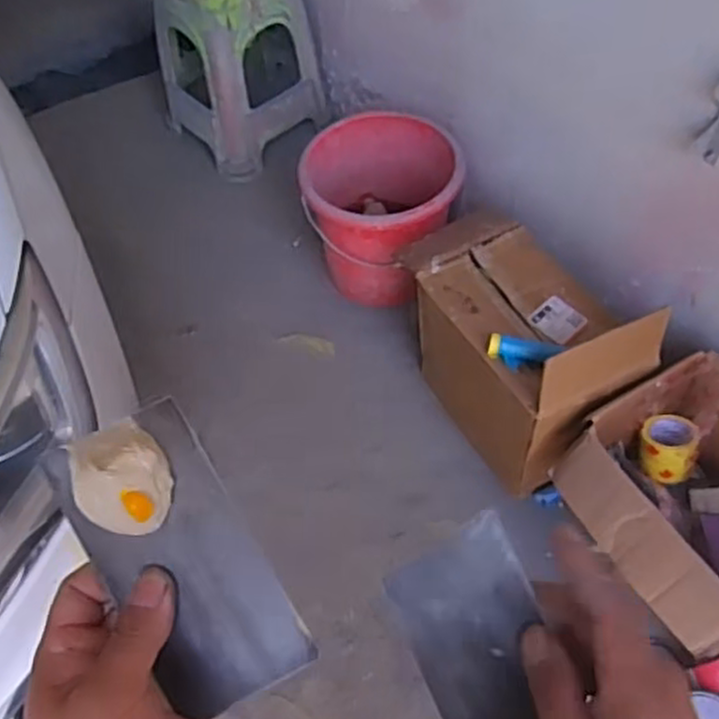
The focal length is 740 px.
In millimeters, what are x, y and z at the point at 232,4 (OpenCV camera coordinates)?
(-335, -901, 1973)

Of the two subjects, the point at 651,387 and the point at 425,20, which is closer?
the point at 651,387

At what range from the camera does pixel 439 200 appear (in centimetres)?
169.0

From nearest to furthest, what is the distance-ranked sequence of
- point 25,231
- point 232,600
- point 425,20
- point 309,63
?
point 232,600, point 25,231, point 425,20, point 309,63

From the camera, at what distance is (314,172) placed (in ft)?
6.235

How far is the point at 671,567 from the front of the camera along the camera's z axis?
1.191 m

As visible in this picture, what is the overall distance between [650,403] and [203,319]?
108.2 centimetres

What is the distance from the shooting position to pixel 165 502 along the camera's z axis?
1.013 feet

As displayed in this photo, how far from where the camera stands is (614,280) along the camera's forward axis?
1618 millimetres

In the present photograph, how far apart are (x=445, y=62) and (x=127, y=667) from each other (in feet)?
5.761

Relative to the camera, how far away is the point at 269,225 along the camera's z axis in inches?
96.37

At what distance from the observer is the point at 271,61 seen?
8.344 ft

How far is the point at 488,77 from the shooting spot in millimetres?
1717

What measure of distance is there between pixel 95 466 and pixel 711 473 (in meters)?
1.425

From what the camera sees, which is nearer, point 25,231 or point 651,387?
point 25,231

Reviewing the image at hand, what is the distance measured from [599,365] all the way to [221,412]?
0.934 m

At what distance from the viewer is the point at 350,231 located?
5.639ft

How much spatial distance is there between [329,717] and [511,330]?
0.809 metres

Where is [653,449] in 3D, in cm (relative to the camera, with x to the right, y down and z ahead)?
(54.6, 17.7, 141.0)

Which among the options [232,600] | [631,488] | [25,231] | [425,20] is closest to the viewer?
[232,600]

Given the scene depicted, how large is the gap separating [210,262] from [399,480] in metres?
1.126

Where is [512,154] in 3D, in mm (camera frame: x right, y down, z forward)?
(339, -456, 1749)

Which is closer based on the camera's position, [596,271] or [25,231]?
[25,231]
